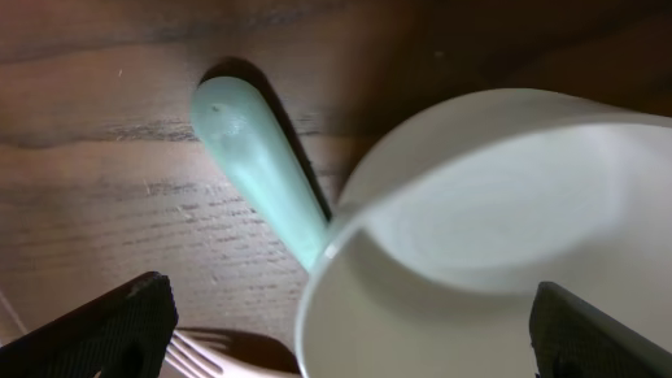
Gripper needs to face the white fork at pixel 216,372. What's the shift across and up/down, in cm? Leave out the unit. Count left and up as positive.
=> [5.3, -7.8]
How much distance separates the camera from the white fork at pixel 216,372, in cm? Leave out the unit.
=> 16.9
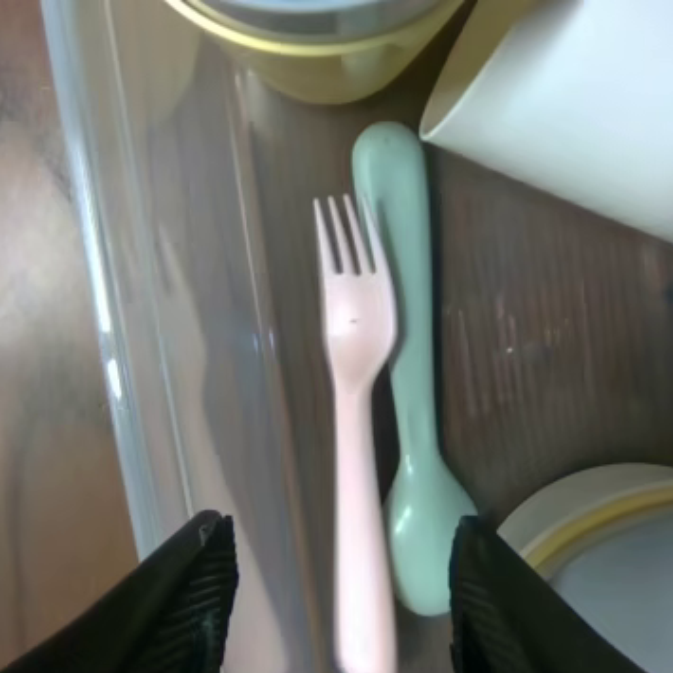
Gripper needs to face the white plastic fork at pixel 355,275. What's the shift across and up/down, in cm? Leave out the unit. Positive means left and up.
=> [-0.5, 1.1]
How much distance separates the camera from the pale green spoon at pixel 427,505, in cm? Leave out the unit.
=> 19.9
